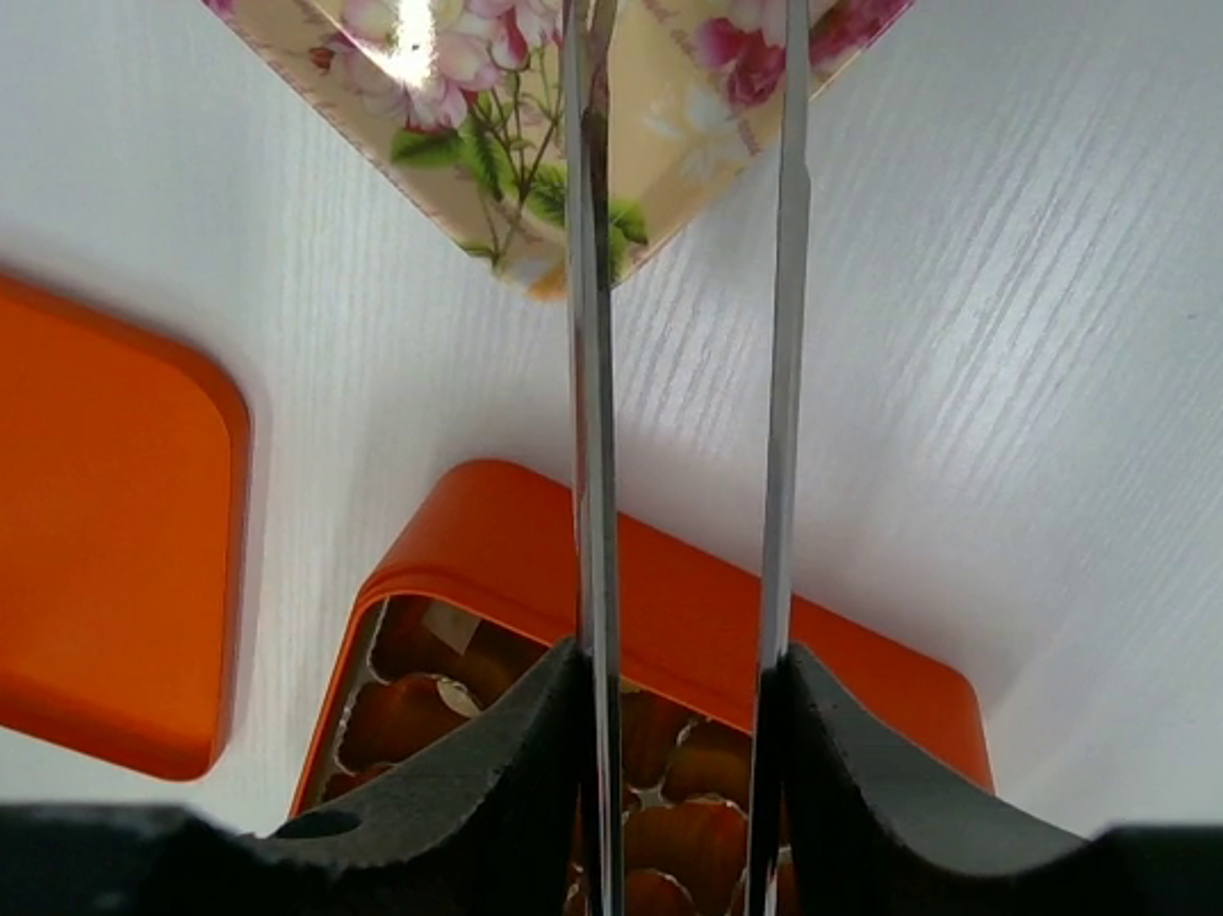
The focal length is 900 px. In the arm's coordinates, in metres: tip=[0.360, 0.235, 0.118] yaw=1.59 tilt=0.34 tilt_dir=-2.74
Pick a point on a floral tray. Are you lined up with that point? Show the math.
Floral tray: at (445, 90)
Going straight down, the gripper lands at: (738, 413)
Gap right in the picture ≈ -0.068 m
Gap up in the picture ≈ 0.076 m
Picture right, in the arm's axes = (cos(yaw), sin(yaw)) = (cos(1.59), sin(1.59)) = (-0.019, 1.000)
Picture up, in the arm's axes = (-sin(yaw), cos(yaw)) = (-1.000, -0.019)
Move = gap right × picture right + gap up × picture up = -0.068 × (-0.019, 1.000) + 0.076 × (-1.000, -0.019) = (-0.075, -0.069) m
Goal = tip + move = (0.360, 0.235) + (-0.075, -0.069) = (0.285, 0.166) m
Distance to move = √((-0.075)² + (-0.069)²) = 0.102 m
Lined up (within 0.02 m)? 0.102 ≥ 0.02, so no
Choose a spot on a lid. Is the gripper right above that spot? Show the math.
Lid: at (105, 431)
Going straight down, the gripper lands at: (738, 413)
Gap right in the picture ≈ -0.187 m
Gap up in the picture ≈ -0.017 m
Picture right, in the arm's axes = (cos(yaw), sin(yaw)) = (cos(1.59), sin(1.59)) = (-0.019, 1.000)
Picture up, in the arm's axes = (-sin(yaw), cos(yaw)) = (-1.000, -0.019)
Move = gap right × picture right + gap up × picture up = -0.187 × (-0.019, 1.000) + (-0.017) × (-1.000, -0.019) = (0.021, -0.187) m
Goal = tip + move = (0.360, 0.235) + (0.021, -0.187) = (0.381, 0.048) m
Distance to move = √(0.021² + (-0.187)²) = 0.188 m
Lined up (within 0.02 m)? 0.188 ≥ 0.02, so no
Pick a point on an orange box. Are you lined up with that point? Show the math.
Orange box: at (483, 548)
Going straight down, the gripper lands at: (738, 413)
Gap right in the picture ≈ -0.058 m
Gap up in the picture ≈ -0.023 m
Picture right, in the arm's axes = (cos(yaw), sin(yaw)) = (cos(1.59), sin(1.59)) = (-0.019, 1.000)
Picture up, in the arm's axes = (-sin(yaw), cos(yaw)) = (-1.000, -0.019)
Move = gap right × picture right + gap up × picture up = -0.058 × (-0.019, 1.000) + (-0.023) × (-1.000, -0.019) = (0.024, -0.058) m
Goal = tip + move = (0.360, 0.235) + (0.024, -0.058) = (0.384, 0.177) m
Distance to move = √(0.024² + (-0.058)²) = 0.063 m
Lined up (within 0.02 m)? 0.063 ≥ 0.02, so no
